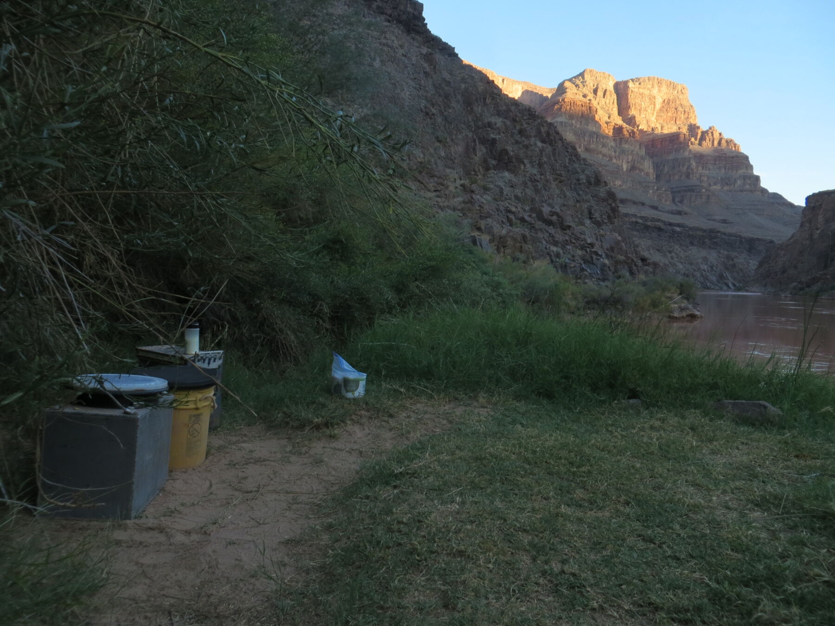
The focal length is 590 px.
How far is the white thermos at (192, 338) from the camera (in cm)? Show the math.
Opposite edges: (194, 321), (194, 355)
Physical span parallel to the image plane ≈ 26.6 cm
Span in the image = 355 - 321 = 34 px
Distance from the camera = focal length · physical span / span in the image = 590 · 26.6 / 34 = 461.6 cm
